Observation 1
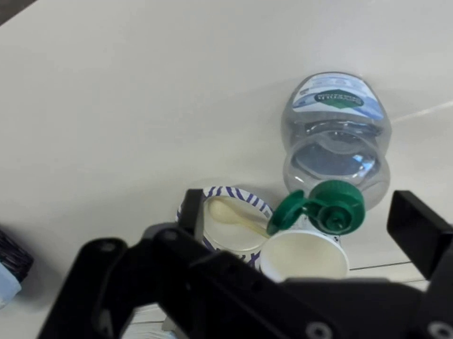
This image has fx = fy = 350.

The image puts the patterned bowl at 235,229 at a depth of 47.2 cm.
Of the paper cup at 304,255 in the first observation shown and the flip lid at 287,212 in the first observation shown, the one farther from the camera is the paper cup.
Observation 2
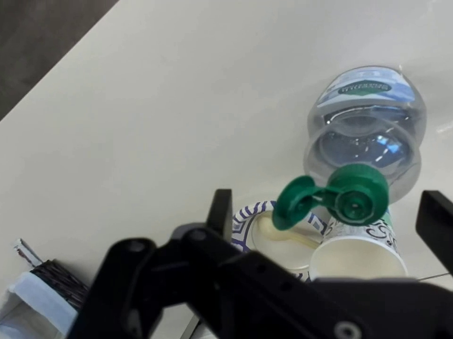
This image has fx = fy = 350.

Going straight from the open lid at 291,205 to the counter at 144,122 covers 33.5 cm.
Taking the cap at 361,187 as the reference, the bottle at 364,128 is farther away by 3.5 cm.
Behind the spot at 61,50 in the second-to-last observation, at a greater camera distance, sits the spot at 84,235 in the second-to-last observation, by 15.3 cm.
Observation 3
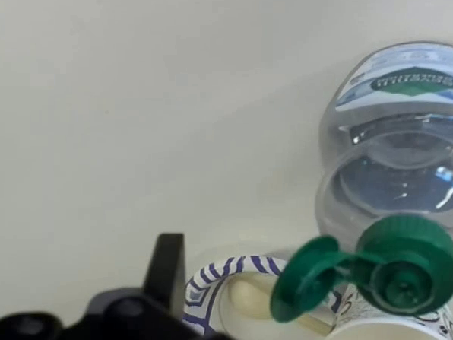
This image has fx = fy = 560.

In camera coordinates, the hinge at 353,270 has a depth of 15.4 cm.
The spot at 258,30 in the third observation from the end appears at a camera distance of 35.3 cm.
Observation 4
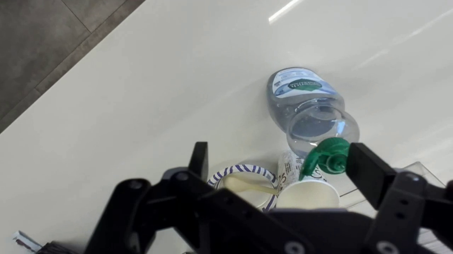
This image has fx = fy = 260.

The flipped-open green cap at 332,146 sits 19.8 cm from the camera.
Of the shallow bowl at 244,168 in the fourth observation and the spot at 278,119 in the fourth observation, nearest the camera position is the spot at 278,119 in the fourth observation.
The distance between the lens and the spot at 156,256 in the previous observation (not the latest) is 14.0 cm.
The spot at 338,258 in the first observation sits 32.4 cm from the camera.
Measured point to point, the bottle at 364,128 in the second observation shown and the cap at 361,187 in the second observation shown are 4.9 cm apart.
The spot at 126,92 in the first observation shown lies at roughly 42.4 cm from the camera.
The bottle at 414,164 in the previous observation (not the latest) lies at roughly 18.4 cm from the camera.
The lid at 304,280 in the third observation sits 15.0 cm from the camera.
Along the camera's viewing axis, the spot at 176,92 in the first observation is 40.7 cm out.
